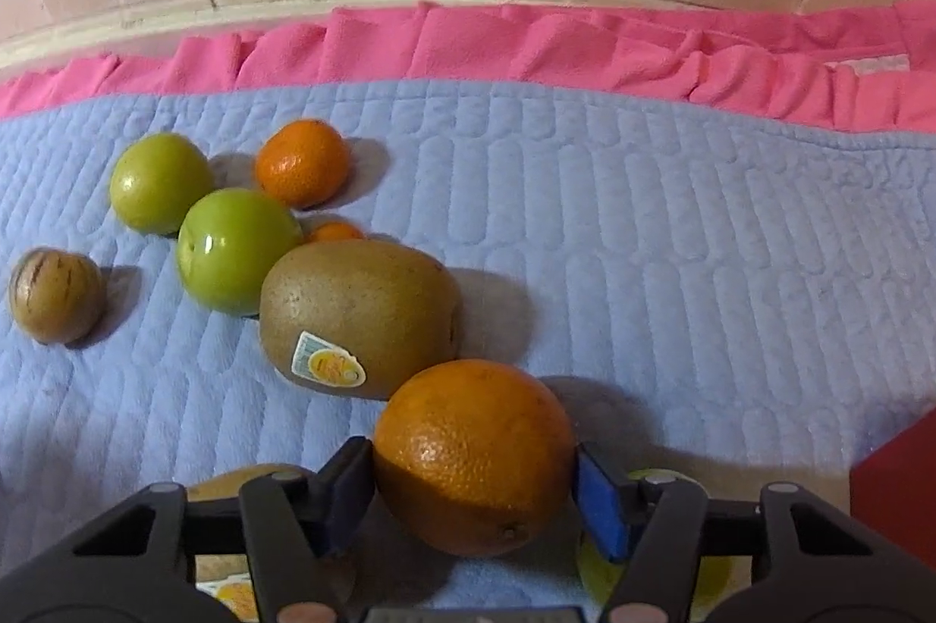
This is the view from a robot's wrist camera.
[request] Suppose a laser rangefinder on the camera measures both. Which reflection returns sooner, the pink frill at pixel (548, 45) or the large orange at pixel (472, 451)?
[reply] The large orange.
[request] Scanning the photo from top to bottom, which of the pink frill at pixel (548, 45) or the large orange at pixel (472, 451) would you reach first?
[reply] The pink frill.
[request] Scanning the photo bottom row first and moving up, which gets encountered earlier, the large orange at pixel (472, 451) or the pink frill at pixel (548, 45)?
[reply] The large orange.
